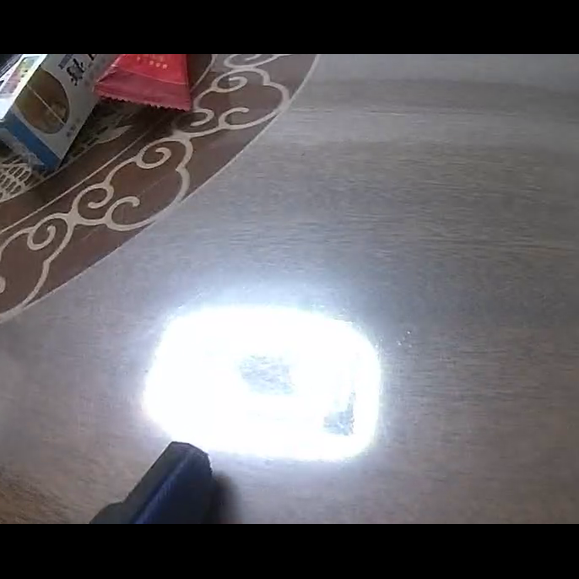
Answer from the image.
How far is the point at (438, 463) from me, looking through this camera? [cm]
Looking through the camera, the point at (438, 463) is about 10.8 cm away.
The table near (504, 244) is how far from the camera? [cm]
The photo places the table near (504, 244) at a depth of 13.9 cm.
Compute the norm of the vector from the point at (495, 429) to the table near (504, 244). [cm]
The point at (495, 429) and the table near (504, 244) are 5.7 cm apart.
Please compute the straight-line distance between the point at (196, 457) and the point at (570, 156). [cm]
The point at (570, 156) lies at a distance from the point at (196, 457) of about 15.0 cm.
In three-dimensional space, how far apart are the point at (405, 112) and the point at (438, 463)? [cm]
The point at (438, 463) lies at a distance from the point at (405, 112) of about 13.2 cm.
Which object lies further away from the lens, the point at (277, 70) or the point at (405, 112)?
Between the point at (277, 70) and the point at (405, 112), the object deeper in the scene is the point at (277, 70).
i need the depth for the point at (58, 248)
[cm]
The point at (58, 248) is at a depth of 18.1 cm.
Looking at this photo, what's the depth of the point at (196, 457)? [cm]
The point at (196, 457) is at a depth of 11.1 cm.
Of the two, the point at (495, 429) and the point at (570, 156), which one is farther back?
In terms of distance to the camera, between the point at (495, 429) and the point at (570, 156) the larger belongs to the point at (570, 156).
